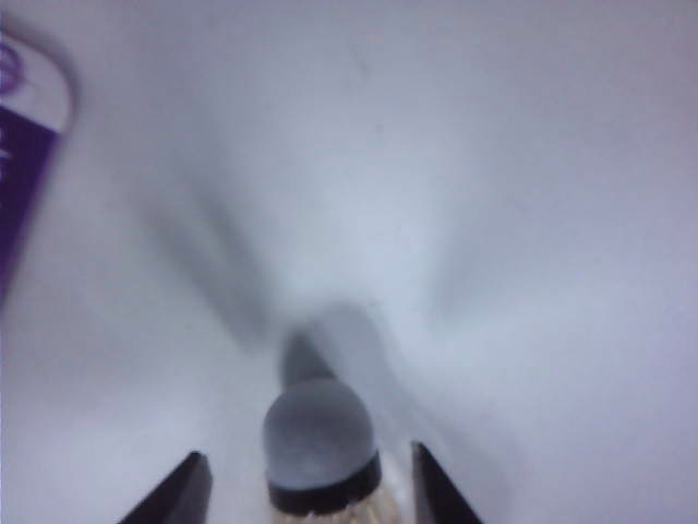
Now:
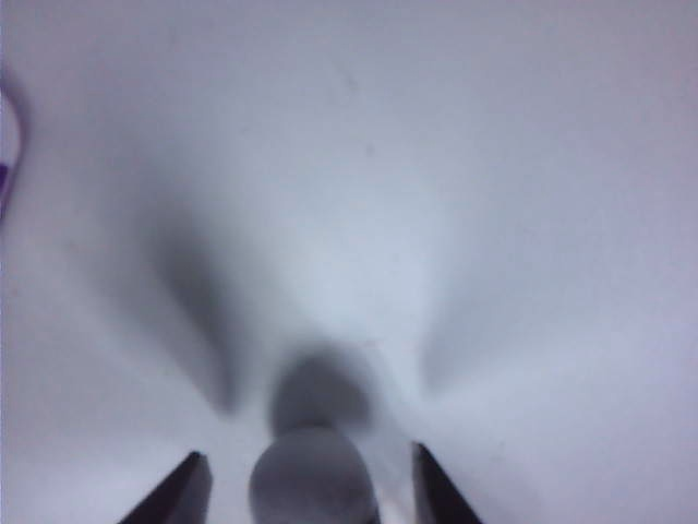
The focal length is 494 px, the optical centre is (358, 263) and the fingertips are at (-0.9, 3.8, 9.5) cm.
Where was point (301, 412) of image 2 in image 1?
[309, 366]
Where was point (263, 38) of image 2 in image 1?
[287, 28]
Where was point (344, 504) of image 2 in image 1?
[349, 442]
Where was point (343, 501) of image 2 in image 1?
[349, 439]
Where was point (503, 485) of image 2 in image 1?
[491, 440]
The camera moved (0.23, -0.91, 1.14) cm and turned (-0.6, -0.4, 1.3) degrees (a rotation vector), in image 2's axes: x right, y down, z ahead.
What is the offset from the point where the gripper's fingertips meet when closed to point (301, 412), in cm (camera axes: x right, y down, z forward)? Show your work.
Match in image 1: (309, 366)
Lens distortion: small
Corrected for the turn = (309, 366) rotated by (0.6, 0.4, -1.3) degrees = (315, 362)
Shift in y = 362 - 412 = -50 px
Pixels from centre = 362 - 263 = 99 px
Depth = (focal length * move down - pixels from centre * move ahead) / shift = (494 * (-0.91) - 99 * 1.14) / (-50) = (-449.54 - 112.86) / (-50) = -562.4 / (-50) = 11.2 cm
Right of the camera = (x - centre x) * depth / focal length = (301 - 358) * 11.2 / 494 = -1.3 cm
Down from the camera = (y - centre y) * depth / focal length = (412 - 263) * 11.2 / 494 = 3.4 cm
From the fingertips = (right, down, depth) - fingertips = (-1.3, 3.4, 11.2) - (-0.9, 3.8, 9.5) = (-0.4, -0.4, 1.7) cm
Between the fingers? no
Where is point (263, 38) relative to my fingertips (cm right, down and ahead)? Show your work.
Match in image 1: (287, 28)
Lens distortion: small
Corrected for the turn = (287, 28) rotated by (0.6, 0.4, -1.3) degrees = (285, 24)
Shift in x = 285 - 263 = 22 px
Pixels from centre = 285 - 358 = -73 px
Depth = (focal length * move right - pixels from centre * move ahead) / shift = (494 * 0.23 - (-73) * 1.14) / 22 = (113.62 - (-83.22)) / 22 = 196.84 / 22 = 8.9 cm
Right of the camera = (x - centre x) * depth / focal length = (263 - 358) * 8.9 / 494 = -1.7 cm
Down from the camera = (y - centre y) * depth / focal length = (38 - 263) * 8.9 / 494 = -4.1 cm
From the fingertips = (right, down, depth) - fingertips = (-1.7, -4.1, 8.9) - (-0.9, 3.8, 9.5) = (-0.8, -7.9, -0.6) cm
Between the fingers? no
